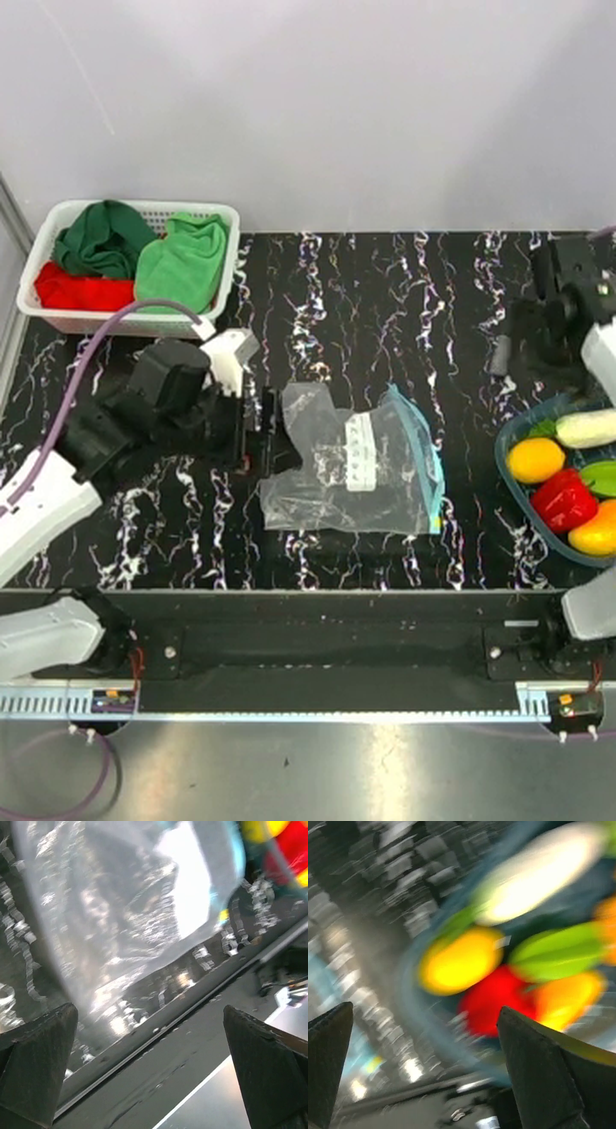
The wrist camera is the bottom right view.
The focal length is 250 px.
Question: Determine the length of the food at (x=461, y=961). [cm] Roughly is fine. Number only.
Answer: 10

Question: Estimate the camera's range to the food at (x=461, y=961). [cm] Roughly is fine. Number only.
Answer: 27

